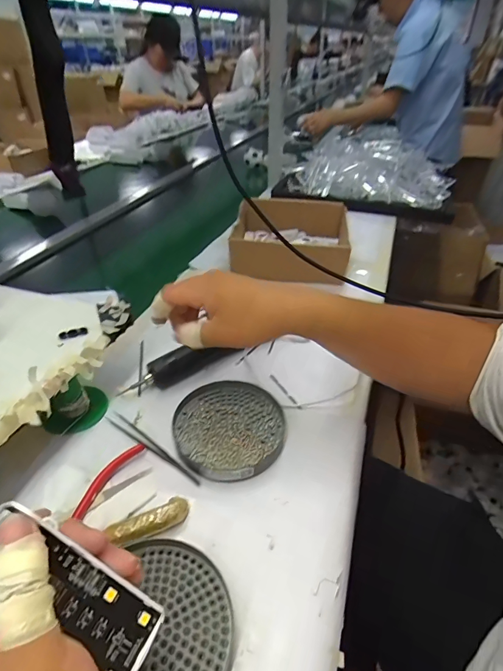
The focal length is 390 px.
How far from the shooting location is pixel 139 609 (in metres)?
0.210

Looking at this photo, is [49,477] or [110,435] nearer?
[49,477]

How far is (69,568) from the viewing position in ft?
0.632

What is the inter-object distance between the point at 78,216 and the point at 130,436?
101.6 centimetres

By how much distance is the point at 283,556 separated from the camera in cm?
31.0

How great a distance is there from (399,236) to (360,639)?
117.4 centimetres

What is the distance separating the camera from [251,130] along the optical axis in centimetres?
217.5

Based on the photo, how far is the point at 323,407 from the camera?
1.426 feet

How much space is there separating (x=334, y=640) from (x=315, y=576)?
0.040 metres

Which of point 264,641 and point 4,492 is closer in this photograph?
point 264,641

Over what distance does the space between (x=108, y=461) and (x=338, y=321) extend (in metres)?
0.257

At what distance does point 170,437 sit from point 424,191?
3.082ft

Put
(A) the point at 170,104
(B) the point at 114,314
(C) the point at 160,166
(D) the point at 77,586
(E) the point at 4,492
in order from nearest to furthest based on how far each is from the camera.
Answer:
(D) the point at 77,586
(E) the point at 4,492
(B) the point at 114,314
(C) the point at 160,166
(A) the point at 170,104

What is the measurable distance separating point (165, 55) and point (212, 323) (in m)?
2.422

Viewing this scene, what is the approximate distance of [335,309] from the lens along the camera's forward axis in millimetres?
346

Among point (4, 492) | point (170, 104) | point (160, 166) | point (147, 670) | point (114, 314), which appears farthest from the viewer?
point (170, 104)

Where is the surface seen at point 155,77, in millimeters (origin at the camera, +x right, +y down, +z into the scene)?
(-531, -1429, 2142)

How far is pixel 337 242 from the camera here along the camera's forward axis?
76.9 cm

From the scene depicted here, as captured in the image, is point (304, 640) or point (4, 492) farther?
point (4, 492)

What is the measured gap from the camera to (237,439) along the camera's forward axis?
0.384 m

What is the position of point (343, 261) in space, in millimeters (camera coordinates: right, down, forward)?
(152, -122, 638)

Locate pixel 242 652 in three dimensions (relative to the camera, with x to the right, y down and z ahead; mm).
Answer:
(-6, 214, 261)

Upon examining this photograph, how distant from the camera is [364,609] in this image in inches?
18.18
